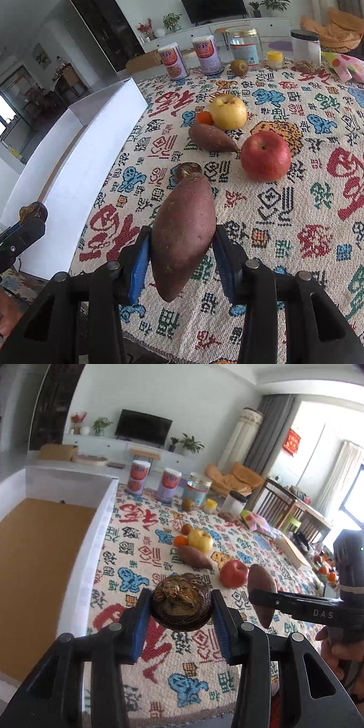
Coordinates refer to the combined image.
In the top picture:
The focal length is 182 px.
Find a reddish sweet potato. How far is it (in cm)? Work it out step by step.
Pixel: (184, 217)
Edges: (153, 225), (209, 247)
Size in the image = sqrt((209 - 153)**2 + (247 - 225)**2) = 60 px
Physical size ~ 3.6 cm
Depth = focal length * physical size / size in the image = 182 * 3.6 / 60 = 10.9 cm
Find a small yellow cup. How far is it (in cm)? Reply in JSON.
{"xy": [274, 58], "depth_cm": 35.5}
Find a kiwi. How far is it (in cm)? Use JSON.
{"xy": [239, 67], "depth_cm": 38.4}
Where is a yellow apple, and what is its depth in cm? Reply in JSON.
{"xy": [228, 112], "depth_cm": 27.0}
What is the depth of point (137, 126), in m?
0.432
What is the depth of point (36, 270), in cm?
20.3
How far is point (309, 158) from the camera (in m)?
0.218
